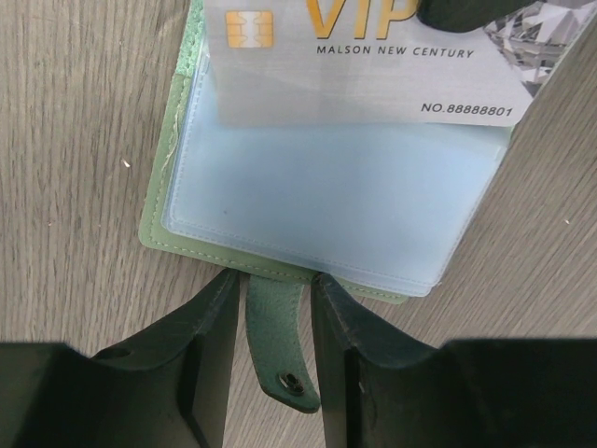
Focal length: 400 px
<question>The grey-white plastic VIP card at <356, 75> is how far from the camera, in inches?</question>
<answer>I'd say 4.2in.</answer>
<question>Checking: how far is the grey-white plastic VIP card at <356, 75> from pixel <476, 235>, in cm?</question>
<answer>Straight line: 8.4cm.</answer>
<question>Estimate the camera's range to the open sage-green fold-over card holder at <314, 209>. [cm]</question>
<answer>Estimated at 12.5cm.</answer>
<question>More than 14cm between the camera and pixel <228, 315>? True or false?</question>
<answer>False</answer>
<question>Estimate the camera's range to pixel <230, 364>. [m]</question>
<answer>I'd estimate 0.119m.</answer>
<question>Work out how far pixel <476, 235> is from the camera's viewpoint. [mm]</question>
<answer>156mm.</answer>
